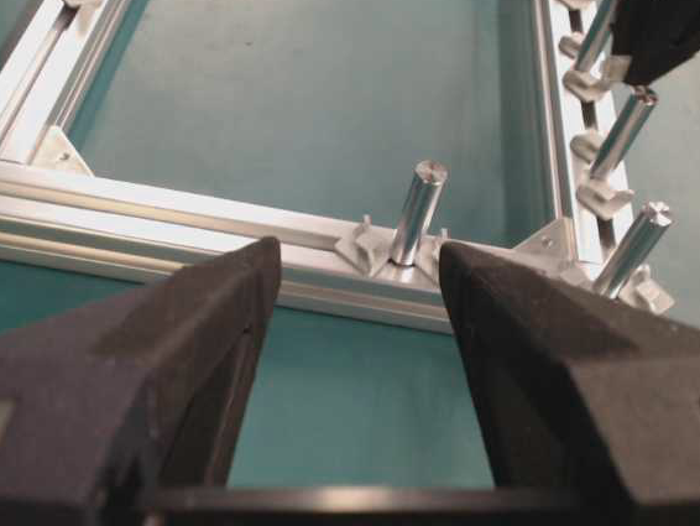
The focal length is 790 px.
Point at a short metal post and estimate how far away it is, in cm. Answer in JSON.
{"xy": [431, 176], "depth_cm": 29.3}
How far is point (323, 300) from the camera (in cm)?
33.4
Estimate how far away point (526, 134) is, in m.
0.44
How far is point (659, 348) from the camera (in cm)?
8.0
